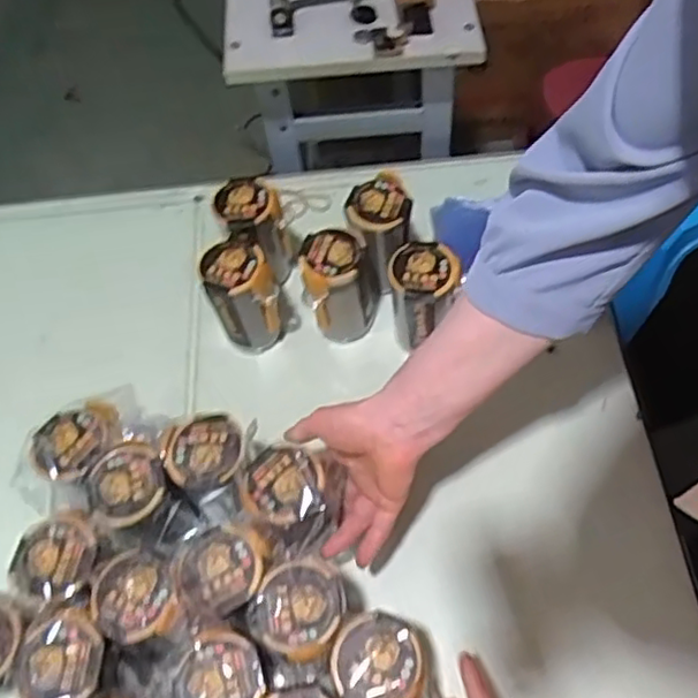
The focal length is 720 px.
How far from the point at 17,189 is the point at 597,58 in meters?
1.419

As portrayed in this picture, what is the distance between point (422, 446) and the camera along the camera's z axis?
1.881ft

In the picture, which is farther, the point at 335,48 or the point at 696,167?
the point at 335,48

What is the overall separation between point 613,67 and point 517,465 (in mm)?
446

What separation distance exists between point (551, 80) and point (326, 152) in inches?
29.60

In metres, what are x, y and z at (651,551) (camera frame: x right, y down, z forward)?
(0.293, 0.195, 0.693)

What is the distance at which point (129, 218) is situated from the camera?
37.27 inches

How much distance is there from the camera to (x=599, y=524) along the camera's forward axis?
71.1cm

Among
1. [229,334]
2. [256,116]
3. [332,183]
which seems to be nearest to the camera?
[229,334]

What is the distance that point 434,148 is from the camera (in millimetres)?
991

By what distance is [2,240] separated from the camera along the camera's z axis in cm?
93.4

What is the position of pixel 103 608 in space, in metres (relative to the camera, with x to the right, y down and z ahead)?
(-0.186, 0.197, 0.583)

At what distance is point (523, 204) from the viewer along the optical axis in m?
0.480

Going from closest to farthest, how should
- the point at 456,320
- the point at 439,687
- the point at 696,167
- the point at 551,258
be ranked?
the point at 696,167 → the point at 551,258 → the point at 456,320 → the point at 439,687

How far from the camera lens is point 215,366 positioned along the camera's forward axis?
0.828m

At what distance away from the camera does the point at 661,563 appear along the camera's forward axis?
2.248 feet

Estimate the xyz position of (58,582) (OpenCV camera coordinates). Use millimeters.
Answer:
(-226, 181, 599)

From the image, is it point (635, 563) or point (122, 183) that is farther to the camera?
point (122, 183)

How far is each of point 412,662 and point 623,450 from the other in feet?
1.064

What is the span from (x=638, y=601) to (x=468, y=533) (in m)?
0.168

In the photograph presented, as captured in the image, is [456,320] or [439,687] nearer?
[456,320]

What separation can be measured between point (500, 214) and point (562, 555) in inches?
14.75

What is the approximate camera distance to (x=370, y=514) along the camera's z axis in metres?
0.650
